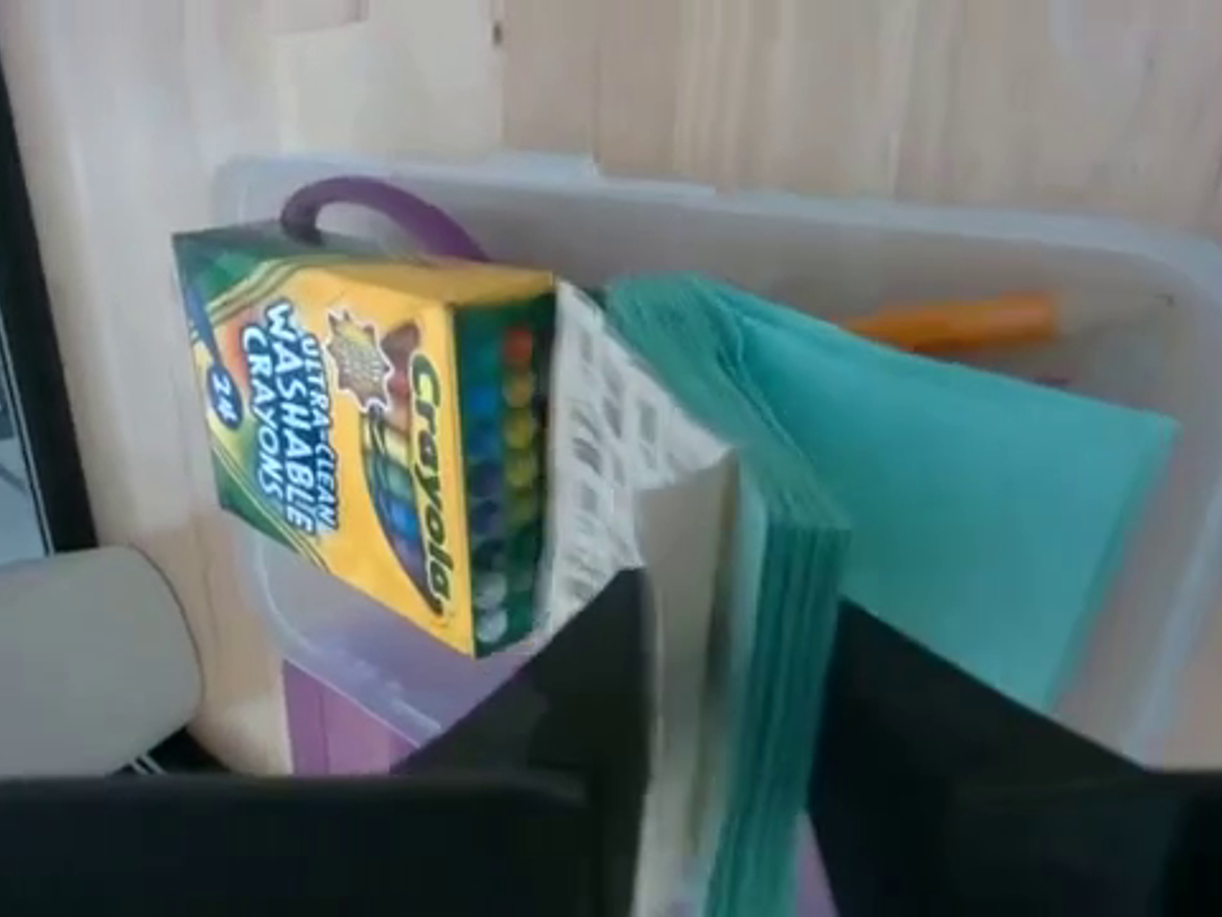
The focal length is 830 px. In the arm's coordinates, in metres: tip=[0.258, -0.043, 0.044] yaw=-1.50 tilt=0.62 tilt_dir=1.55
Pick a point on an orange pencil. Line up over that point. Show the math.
Orange pencil: at (955, 322)
Where the gripper would land: (874, 493)
Gap right in the picture ≈ 0.012 m
Gap up in the picture ≈ 0.033 m
Picture right, in the arm's axes = (cos(yaw), sin(yaw)) = (cos(-1.50), sin(-1.50)) = (0.071, -0.997)
Picture up, in the arm's axes = (-sin(yaw), cos(yaw)) = (0.997, 0.071)
Move = gap right × picture right + gap up × picture up = 0.012 × (0.071, -0.997) + 0.033 × (0.997, 0.071) = (0.034, -0.010) m
New position = tip + move = (0.258, -0.043) + (0.034, -0.010) = (0.292, -0.053) m
Length of the move = √(0.034² + (-0.010)²) = 0.035 m
Lined up before moving (within 0.02 m)? 0.035 ≥ 0.02, so no
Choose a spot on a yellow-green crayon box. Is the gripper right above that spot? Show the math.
Yellow-green crayon box: at (370, 436)
Where the gripper would land: (874, 493)
Gap right in the picture ≈ -0.088 m
Gap up in the picture ≈ 0.007 m
Picture right, in the arm's axes = (cos(yaw), sin(yaw)) = (cos(-1.50), sin(-1.50)) = (0.071, -0.997)
Picture up, in the arm's axes = (-sin(yaw), cos(yaw)) = (0.997, 0.071)
Move = gap right × picture right + gap up × picture up = -0.088 × (0.071, -0.997) + 0.007 × (0.997, 0.071) = (0.001, 0.088) m
New position = tip + move = (0.258, -0.043) + (0.001, 0.088) = (0.259, 0.045) m
Length of the move = √(0.001² + 0.088²) = 0.088 m
Lined up (within 0.02 m)? 0.088 ≥ 0.02, so no
